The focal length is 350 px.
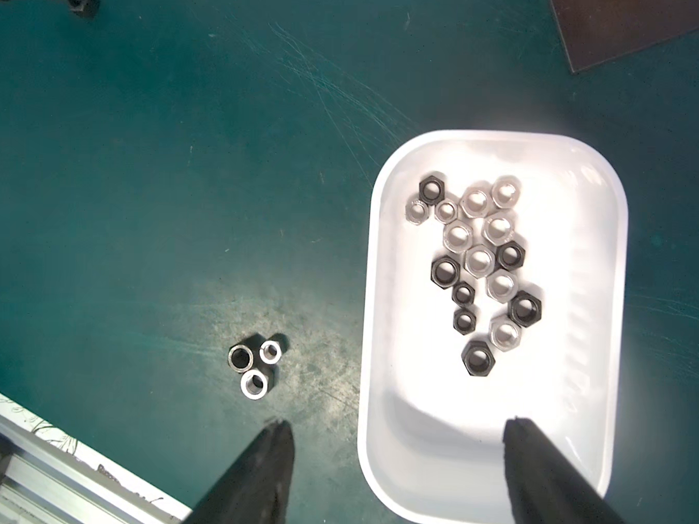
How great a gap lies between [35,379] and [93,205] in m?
0.164

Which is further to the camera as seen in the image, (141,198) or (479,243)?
(141,198)

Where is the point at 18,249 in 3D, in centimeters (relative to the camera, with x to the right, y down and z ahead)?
(-30.7, -1.1, 36.6)

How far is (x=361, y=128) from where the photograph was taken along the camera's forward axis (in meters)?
0.299

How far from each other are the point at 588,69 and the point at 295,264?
28.7 centimetres

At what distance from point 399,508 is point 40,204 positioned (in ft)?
1.313

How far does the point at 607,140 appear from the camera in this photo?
0.259 m

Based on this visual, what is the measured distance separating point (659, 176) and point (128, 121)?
1.514ft

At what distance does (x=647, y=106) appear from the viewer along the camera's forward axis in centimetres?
25.2

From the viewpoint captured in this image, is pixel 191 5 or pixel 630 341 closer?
pixel 630 341

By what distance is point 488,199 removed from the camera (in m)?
0.267

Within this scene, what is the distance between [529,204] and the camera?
26.6cm

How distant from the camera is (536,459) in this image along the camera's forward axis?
7.8 cm

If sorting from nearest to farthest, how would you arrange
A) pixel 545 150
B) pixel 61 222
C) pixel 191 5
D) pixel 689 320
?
pixel 545 150
pixel 689 320
pixel 191 5
pixel 61 222

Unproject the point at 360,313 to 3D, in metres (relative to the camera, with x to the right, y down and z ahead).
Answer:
(0.012, 0.041, 0.303)

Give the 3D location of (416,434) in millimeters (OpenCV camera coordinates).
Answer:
(58, 134, 288)

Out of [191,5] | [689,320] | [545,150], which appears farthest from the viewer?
[191,5]

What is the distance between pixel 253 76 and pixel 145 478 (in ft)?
1.164

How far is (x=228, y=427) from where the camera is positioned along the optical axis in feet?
1.078

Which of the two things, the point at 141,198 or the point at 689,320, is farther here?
the point at 141,198

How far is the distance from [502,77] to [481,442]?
0.935 feet

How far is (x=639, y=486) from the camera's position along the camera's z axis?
0.260 meters

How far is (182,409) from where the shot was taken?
33.7cm
